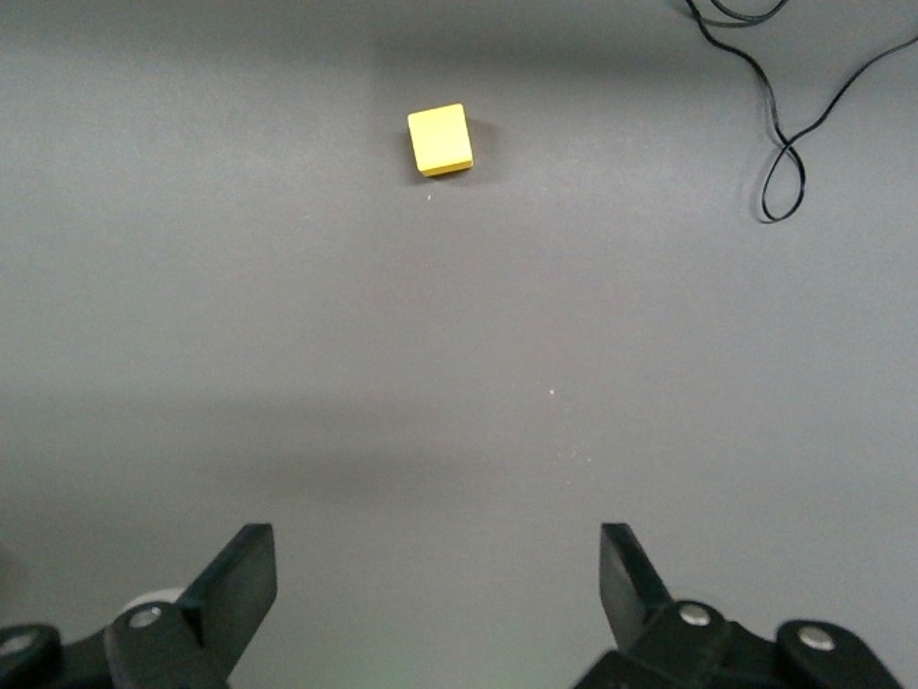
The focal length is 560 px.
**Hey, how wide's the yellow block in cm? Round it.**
5 centimetres or so.

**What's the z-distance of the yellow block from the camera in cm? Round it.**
Roughly 50 centimetres from the viewpoint.

